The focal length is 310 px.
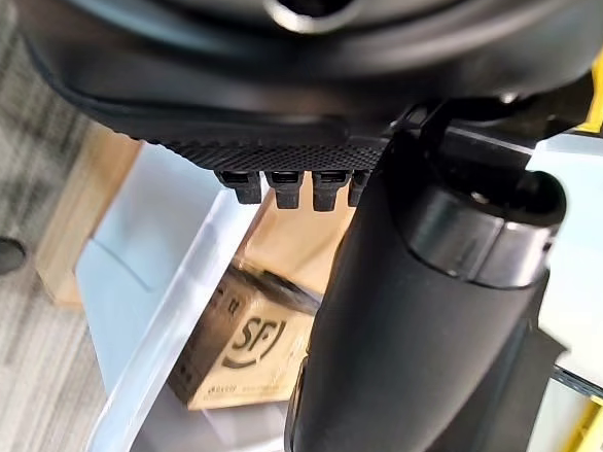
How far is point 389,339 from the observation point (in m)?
0.06

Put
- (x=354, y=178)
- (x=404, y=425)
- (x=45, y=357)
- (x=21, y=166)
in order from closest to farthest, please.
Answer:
(x=404, y=425), (x=354, y=178), (x=21, y=166), (x=45, y=357)

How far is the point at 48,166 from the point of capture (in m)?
0.53

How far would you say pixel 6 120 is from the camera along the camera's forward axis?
47.6 cm

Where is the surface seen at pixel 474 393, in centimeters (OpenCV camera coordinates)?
(7.4, 7.1, 13.0)

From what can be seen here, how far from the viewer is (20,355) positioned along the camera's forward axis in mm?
600

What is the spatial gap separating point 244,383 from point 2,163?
494 millimetres

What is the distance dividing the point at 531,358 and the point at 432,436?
0.10m

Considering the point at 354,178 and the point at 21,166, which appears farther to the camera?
the point at 21,166

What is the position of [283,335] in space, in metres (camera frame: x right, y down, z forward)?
(-0.022, 0.136, 0.386)

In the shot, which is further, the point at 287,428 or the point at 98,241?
the point at 98,241

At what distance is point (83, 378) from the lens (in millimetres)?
705

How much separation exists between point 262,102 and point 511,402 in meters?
0.17

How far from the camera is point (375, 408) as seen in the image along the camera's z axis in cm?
6.8

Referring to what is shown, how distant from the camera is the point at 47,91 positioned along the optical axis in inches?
19.52

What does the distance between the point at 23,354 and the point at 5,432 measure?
186 mm

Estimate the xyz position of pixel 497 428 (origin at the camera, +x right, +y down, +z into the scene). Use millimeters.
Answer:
(91, 94, 141)

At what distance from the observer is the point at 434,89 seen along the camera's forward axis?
4.7cm

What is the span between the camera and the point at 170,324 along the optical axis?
24.4cm

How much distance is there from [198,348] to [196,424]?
0.289 feet

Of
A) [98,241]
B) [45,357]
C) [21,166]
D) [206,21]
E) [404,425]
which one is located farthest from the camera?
[45,357]

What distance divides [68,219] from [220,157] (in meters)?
0.54
